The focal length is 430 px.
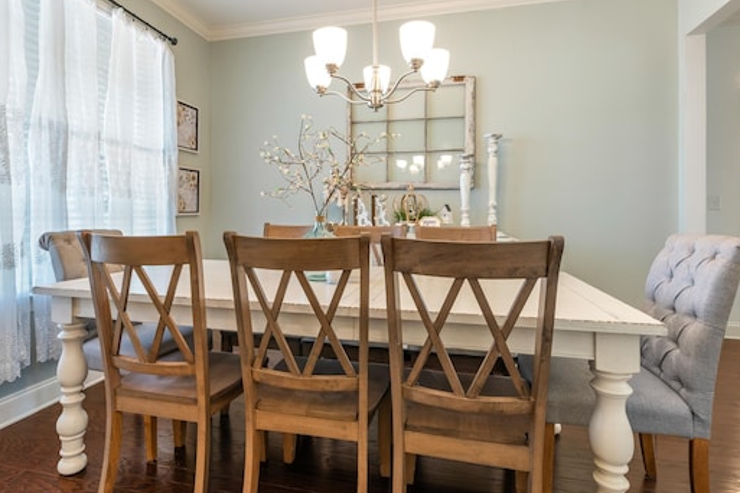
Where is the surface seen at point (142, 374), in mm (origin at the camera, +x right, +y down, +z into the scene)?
(-824, 458, 1538)

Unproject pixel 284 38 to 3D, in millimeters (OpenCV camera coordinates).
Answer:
(-789, -1923, 3857)

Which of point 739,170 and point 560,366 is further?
point 739,170

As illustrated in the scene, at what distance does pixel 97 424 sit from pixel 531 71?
378cm

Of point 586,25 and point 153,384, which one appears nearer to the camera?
point 153,384

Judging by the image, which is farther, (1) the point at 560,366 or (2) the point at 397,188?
(2) the point at 397,188

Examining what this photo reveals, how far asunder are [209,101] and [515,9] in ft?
9.25

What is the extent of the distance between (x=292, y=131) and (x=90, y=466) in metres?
2.92

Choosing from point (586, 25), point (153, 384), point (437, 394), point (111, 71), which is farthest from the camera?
point (586, 25)

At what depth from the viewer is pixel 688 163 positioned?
3301mm

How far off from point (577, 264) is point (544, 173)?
0.76 meters

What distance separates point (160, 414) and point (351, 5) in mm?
3392

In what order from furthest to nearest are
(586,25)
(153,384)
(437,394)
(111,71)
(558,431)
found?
1. (586,25)
2. (111,71)
3. (558,431)
4. (153,384)
5. (437,394)

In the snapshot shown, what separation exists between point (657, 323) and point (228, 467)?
1634 millimetres

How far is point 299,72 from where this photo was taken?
12.6 feet

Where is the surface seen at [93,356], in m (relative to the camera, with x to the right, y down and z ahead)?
(-1.19, 0.47, 1.81)

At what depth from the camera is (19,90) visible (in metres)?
2.06

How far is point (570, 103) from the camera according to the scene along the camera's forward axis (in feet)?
11.5

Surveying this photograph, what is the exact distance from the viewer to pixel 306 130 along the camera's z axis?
3.81 m

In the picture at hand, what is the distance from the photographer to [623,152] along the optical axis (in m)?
3.46

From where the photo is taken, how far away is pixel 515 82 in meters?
3.54

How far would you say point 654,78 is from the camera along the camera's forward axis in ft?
11.2

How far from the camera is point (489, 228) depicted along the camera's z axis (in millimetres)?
2169
